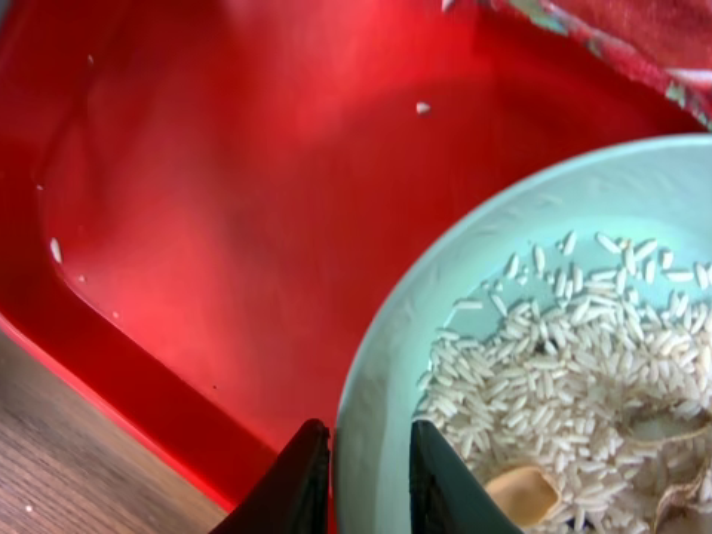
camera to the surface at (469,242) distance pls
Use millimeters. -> The depth is 105 mm.
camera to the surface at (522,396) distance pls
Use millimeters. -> The depth is 114 mm.
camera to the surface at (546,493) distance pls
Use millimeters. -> The depth is 109 mm.
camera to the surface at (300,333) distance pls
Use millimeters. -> The depth is 138 mm.
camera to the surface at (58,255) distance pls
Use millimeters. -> The depth is 147 mm.
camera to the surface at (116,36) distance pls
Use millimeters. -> The depth is 137 mm.
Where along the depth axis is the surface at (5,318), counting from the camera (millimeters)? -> The camera is 134 mm from the surface at (5,318).
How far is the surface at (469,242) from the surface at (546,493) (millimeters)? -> Around 60 mm.
